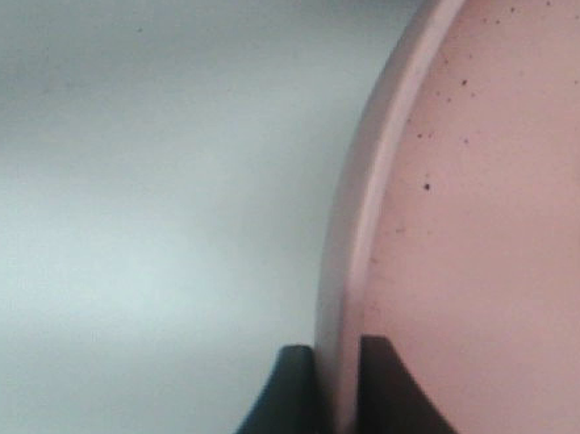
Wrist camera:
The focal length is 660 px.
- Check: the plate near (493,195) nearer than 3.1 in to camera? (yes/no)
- No.
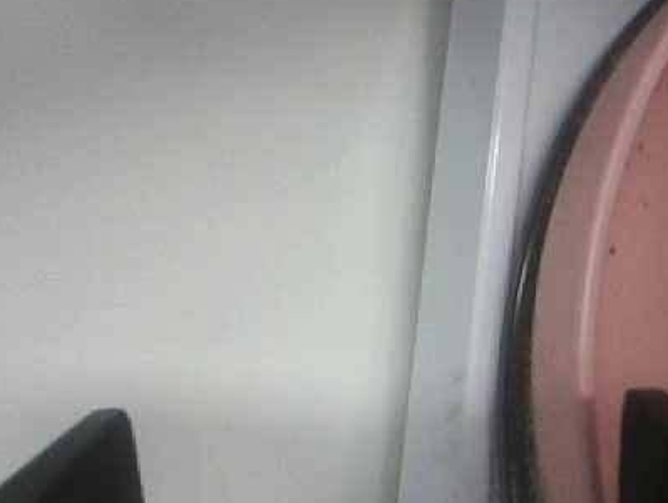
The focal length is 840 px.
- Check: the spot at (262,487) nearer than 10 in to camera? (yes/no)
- Yes.
